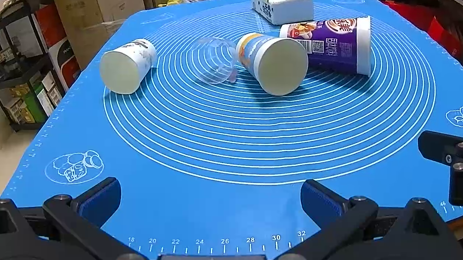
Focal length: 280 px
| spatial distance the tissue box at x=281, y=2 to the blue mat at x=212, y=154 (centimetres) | 34.5 |
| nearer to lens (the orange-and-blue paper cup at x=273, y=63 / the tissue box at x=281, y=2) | orange-and-blue paper cup |
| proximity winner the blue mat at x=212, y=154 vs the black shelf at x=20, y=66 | blue mat |
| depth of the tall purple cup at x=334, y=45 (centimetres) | 30.9 |
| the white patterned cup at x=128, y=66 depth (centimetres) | 35.9 |
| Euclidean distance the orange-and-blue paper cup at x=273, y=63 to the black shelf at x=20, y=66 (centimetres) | 106.0 |
